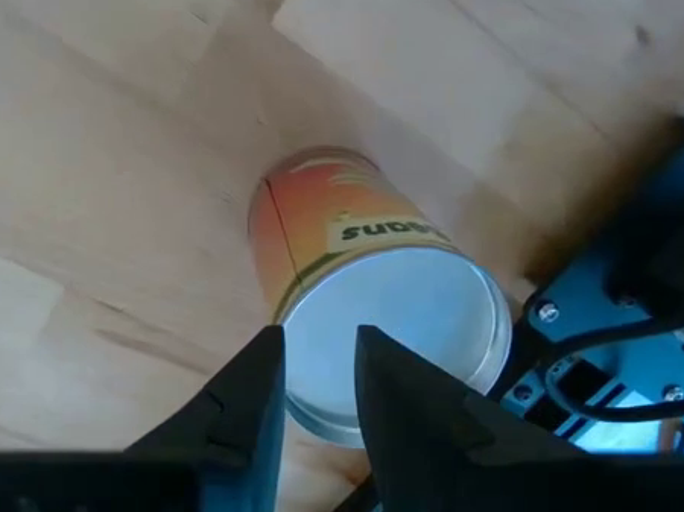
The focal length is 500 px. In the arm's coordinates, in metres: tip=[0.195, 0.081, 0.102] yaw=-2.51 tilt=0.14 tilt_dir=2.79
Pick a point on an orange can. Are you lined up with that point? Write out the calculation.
Orange can: pixel (361, 266)
Spot straight below the gripper: (318, 297)
Offset right in the picture ~ 0.010 m
Offset up in the picture ~ 0.007 m
Picture right, in the arm's axes = (cos(yaw), sin(yaw)) = (cos(-2.51), sin(-2.51)) = (-0.807, -0.590)
Picture up, in the arm's axes = (-sin(yaw), cos(yaw)) = (0.590, -0.807)
Move = offset right * picture right + offset up * picture up = 0.010 * (-0.807, -0.590) + 0.007 * (0.590, -0.807) = (-0.004, -0.012) m
New position = tip + move = (0.195, 0.081) + (-0.004, -0.012) = (0.191, 0.069) m
Length of the move = sqrt((-0.004)**2 + (-0.012)**2) = 0.013 m
Lined up (within 0.02 m)? 0.013 < 0.02, so yes
